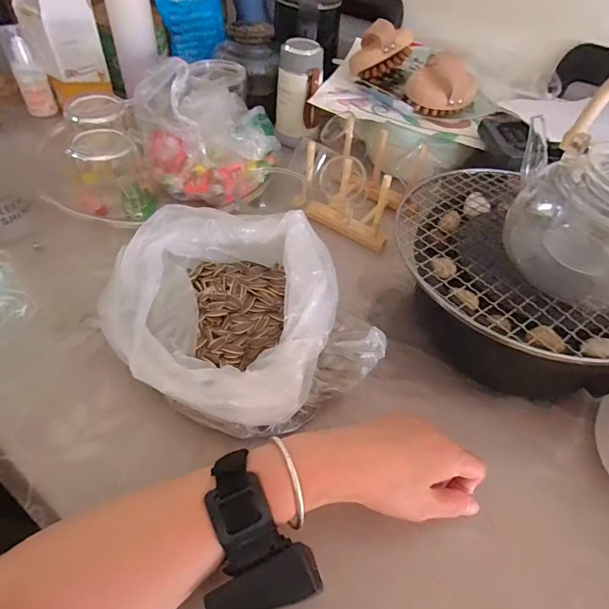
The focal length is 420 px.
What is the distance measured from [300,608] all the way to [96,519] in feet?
0.50

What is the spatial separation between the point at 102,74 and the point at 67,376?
612mm

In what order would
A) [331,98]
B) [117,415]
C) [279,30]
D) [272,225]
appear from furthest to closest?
[279,30]
[331,98]
[272,225]
[117,415]

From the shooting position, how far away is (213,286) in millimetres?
425

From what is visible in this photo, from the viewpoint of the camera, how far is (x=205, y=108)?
0.48 metres

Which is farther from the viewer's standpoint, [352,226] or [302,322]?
[352,226]

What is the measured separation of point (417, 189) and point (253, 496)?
37.2 cm

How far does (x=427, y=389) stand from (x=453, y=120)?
16.02 inches

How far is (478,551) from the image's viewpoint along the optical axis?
0.33 metres

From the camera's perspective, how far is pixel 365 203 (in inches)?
22.40

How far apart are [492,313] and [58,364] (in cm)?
40.3

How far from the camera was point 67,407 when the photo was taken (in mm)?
378

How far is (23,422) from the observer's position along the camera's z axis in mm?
365

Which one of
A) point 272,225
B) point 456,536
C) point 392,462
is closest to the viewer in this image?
point 392,462

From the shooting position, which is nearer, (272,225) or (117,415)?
(117,415)

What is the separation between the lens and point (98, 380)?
0.40 m

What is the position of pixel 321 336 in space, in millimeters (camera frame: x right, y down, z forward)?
(15, 27, 364)

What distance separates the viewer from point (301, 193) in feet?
1.82

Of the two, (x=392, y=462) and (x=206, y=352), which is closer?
(x=392, y=462)

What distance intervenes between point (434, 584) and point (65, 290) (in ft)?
1.51

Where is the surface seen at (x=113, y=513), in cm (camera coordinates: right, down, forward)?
(-12.5, 13.7, 27.6)

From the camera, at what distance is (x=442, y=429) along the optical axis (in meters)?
0.40

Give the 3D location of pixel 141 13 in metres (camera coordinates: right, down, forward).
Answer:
(-0.270, -0.482, 0.698)
